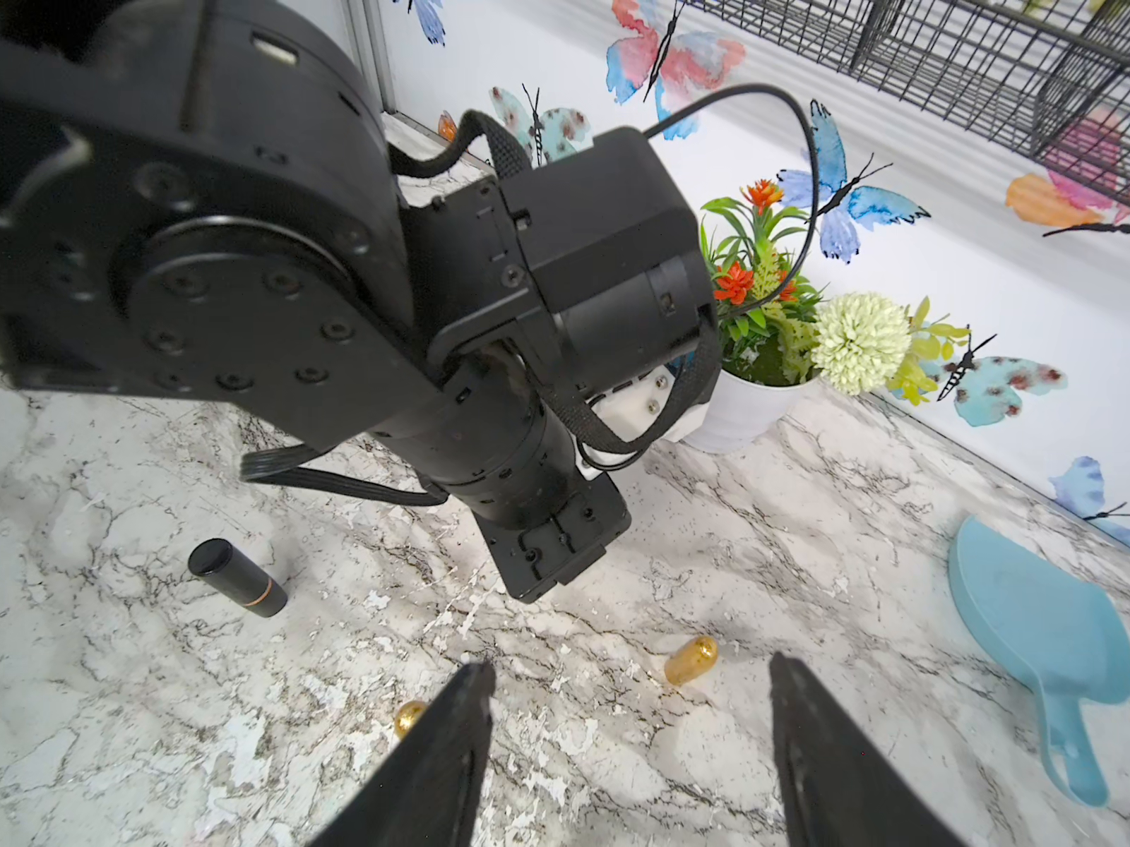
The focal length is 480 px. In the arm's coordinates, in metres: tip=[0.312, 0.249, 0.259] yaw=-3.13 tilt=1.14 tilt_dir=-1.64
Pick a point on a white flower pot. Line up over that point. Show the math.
White flower pot: pixel (749, 407)
Where the gripper would land: (545, 777)
Error right in the image ≈ 0.125 m
Error up in the image ≈ 0.212 m
Image right, in the arm's axes = (cos(yaw), sin(yaw)) = (cos(-3.13), sin(-3.13)) = (-1.000, -0.012)
Image up, in the arm's axes = (-sin(yaw), cos(yaw)) = (0.012, -1.000)
Move = error right · image right + error up · image up = 0.125 · (-1.000, -0.012) + 0.212 · (0.012, -1.000) = (-0.122, -0.213) m
New position = tip + move = (0.312, 0.249) + (-0.122, -0.213) = (0.190, 0.036) m
Distance to move = √((-0.122)² + (-0.213)²) = 0.245 m
Lined up already (within 0.02 m)? 0.245 ≥ 0.02, so no
